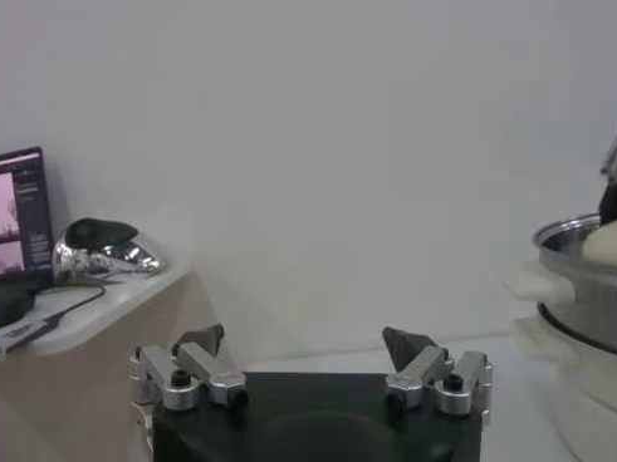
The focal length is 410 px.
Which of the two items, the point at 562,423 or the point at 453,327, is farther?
the point at 453,327

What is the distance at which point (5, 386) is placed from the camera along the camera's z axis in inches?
33.40

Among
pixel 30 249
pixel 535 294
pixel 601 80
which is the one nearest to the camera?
pixel 535 294

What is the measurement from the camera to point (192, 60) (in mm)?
712

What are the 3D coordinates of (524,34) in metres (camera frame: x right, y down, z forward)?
(0.333, -0.303, 0.650)

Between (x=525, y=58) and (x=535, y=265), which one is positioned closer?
(x=535, y=265)

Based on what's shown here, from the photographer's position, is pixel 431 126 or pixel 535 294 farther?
pixel 431 126

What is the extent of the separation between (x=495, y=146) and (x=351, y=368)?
16.94 inches

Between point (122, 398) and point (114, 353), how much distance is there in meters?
0.099

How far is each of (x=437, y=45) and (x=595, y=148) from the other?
29.3 centimetres

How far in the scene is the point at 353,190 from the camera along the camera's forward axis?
71.2 cm

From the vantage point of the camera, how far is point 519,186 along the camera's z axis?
681 millimetres

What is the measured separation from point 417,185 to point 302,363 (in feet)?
1.209

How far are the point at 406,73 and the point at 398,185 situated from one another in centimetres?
18.1

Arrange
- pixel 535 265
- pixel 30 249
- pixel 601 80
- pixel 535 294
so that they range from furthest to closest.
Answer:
pixel 30 249
pixel 601 80
pixel 535 265
pixel 535 294

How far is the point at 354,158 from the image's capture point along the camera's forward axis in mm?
705

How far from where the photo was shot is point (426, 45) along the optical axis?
0.669 m

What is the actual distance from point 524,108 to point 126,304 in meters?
0.664

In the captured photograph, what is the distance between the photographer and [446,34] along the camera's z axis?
0.663 meters

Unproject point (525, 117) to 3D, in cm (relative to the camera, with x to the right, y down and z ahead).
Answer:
(34.3, -17.9, 66.6)

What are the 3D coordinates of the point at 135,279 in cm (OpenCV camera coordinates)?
(-28.4, 7.9, 66.3)

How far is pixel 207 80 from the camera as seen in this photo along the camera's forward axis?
71.4 cm

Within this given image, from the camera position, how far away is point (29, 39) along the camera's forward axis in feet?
2.423
